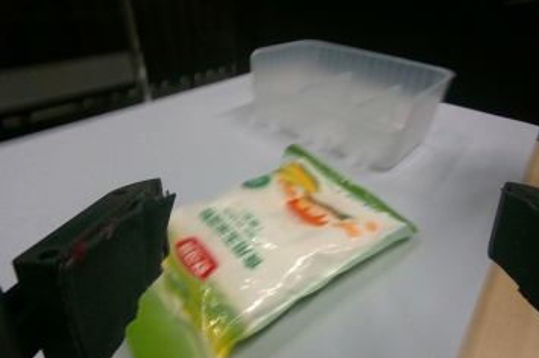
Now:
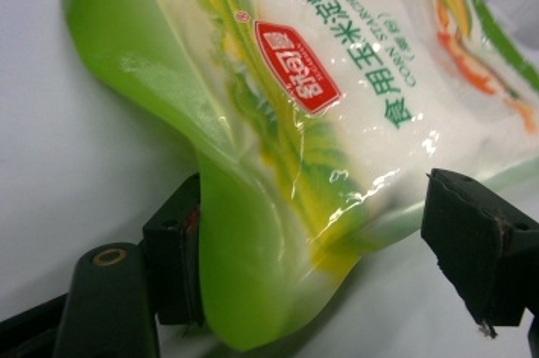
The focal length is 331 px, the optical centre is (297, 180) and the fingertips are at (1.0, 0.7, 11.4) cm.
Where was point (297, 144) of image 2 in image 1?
[198, 298]
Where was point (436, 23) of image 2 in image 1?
[285, 197]
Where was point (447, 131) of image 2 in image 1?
[286, 259]
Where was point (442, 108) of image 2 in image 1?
[282, 247]
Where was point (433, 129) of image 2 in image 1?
[276, 262]
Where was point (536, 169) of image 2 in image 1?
[373, 253]
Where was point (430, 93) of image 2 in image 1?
[273, 243]
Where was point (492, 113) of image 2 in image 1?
[322, 235]
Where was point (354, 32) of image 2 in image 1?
[225, 228]
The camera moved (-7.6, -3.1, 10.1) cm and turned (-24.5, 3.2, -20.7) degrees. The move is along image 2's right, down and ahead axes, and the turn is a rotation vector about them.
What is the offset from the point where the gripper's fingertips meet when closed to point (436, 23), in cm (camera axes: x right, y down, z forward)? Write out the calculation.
In image 1: (285, 197)
Lens distortion: small
Without the rotation = (285, 197) rotated by (24.5, -3.2, 20.7) degrees = (286, 43)
Parallax in x = 286 − 436 = -150 px
Pixels from centre = 286 − 297 = -11 px
Depth = (focal length × move right − pixels from centre × move ahead) / parallax = (331 × (-7.6) − (-11) × 10.1) / (-150) = (-2515.6 − (-111.1)) / (-150) = -2404.5 / (-150) = 16.0 cm
Right of the camera = (x − centre x) × depth / focal length = (436 − 297) × 16.0 / 331 = 6.7 cm
Down from the camera = (y − centre y) × depth / focal length = (23 − 180) × 16.0 / 331 = -7.6 cm
From the fingertips = (right, down, depth) − fingertips = (6.7, -7.6, 16.0) − (1.0, 0.7, 11.4) = (5.7, -8.3, 4.6) cm
Between the fingers? no
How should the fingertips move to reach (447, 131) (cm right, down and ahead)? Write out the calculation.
In image 1: (286, 259)
Lens distortion: small
Without the rotation = (286, 259) rotated by (24.5, -3.2, 20.7) degrees = (266, 106)
Parallax in x = 266 − 447 = -181 px
Pixels from centre = 266 − 297 = -31 px
Depth = (focal length × move right − pixels from centre × move ahead) / parallax = (331 × (-7.6) − (-31) × 10.1) / (-181) = (-2515.6 − (-313.1)) / (-181) = -2202.5 / (-181) = 12.2 cm
Right of the camera = (x − centre x) × depth / focal length = (447 − 297) × 12.2 / 331 = 5.5 cm
Down from the camera = (y − centre y) × depth / focal length = (131 − 180) × 12.2 / 331 = -1.8 cm
From the fingertips = (right, down, depth) − fingertips = (5.5, -1.8, 12.2) − (1.0, 0.7, 11.4) = (4.5, -2.5, 0.8) cm
Between the fingers? no
